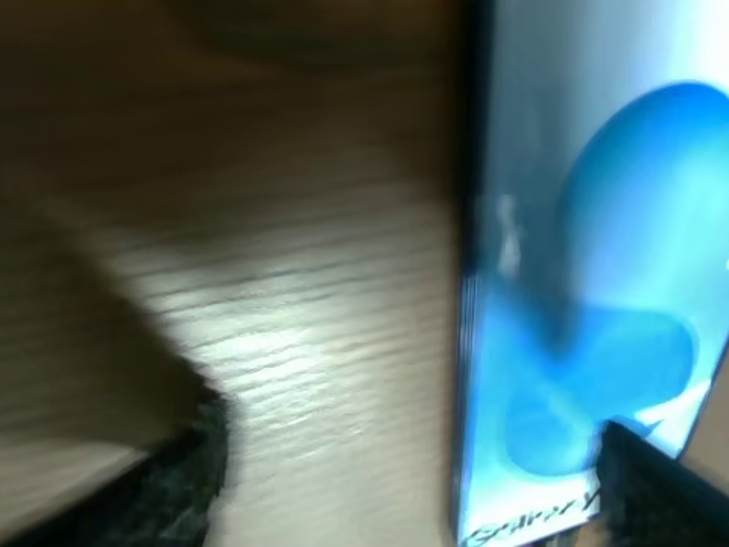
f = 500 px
the phone L/R: Right.
the phone distance to camera: 8.0 centimetres.
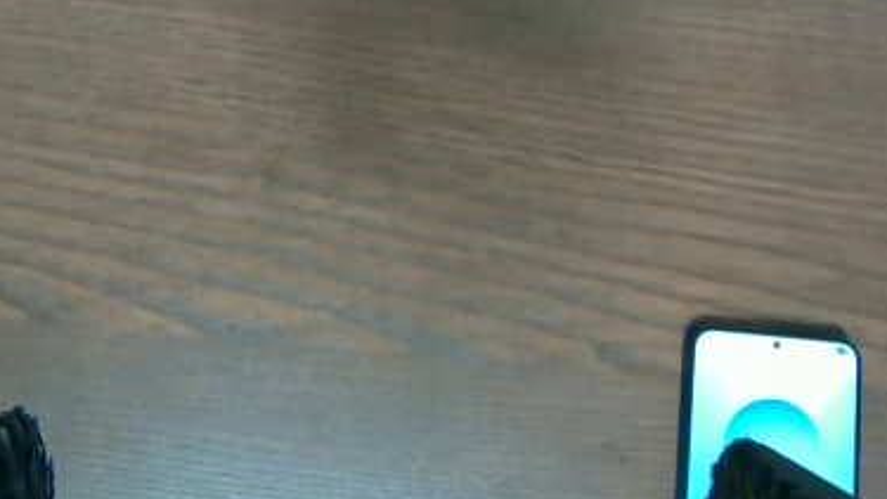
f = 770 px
the phone L/R: Right.
the phone distance to camera: 32.5 centimetres.
